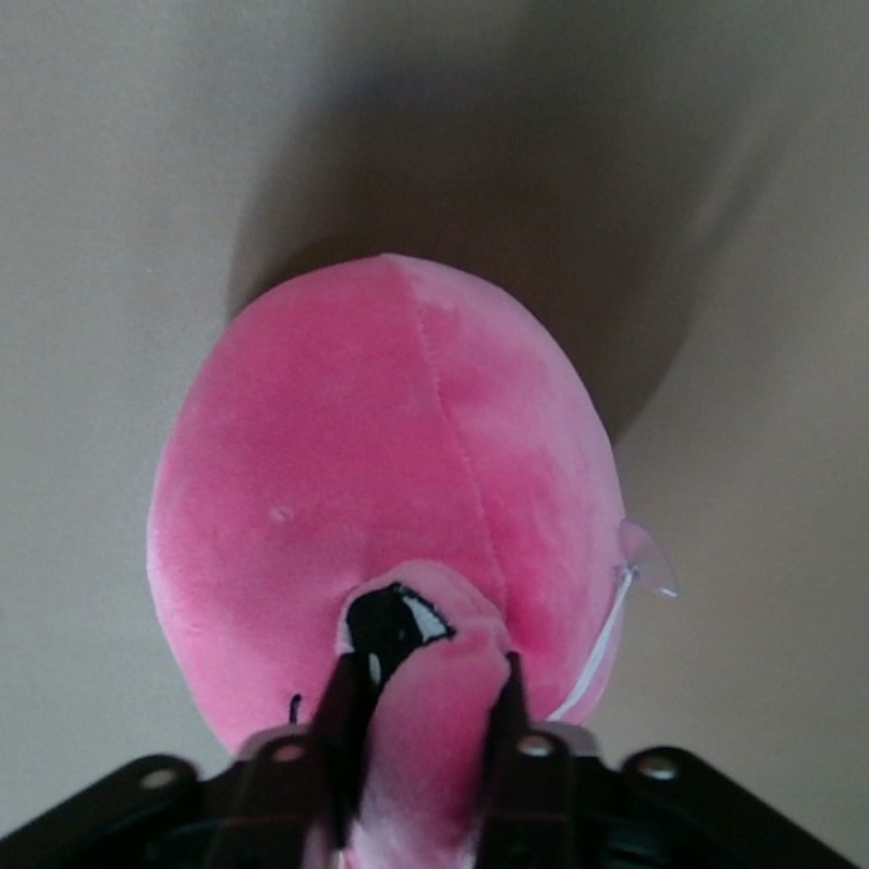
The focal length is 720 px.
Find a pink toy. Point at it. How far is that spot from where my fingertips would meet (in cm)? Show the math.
Where the fingertips would meet: pixel (429, 689), depth ≈ 16.4 cm
Pink toy: pixel (380, 483), depth ≈ 17.0 cm
Ahead = object depth − fingertip depth = 17.0 − 16.4 = 0.6 cm
Right of the fingertips ≈ -1.2 cm
Down from the fingertips ≈ -4.7 cm
Total distance = √(ahead² + right² + down²) = √(0.6² + (-1.2)² + (-4.7)²) = 4.9 cm
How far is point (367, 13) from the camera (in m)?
0.189
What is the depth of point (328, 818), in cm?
11.0
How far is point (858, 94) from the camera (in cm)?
21.0
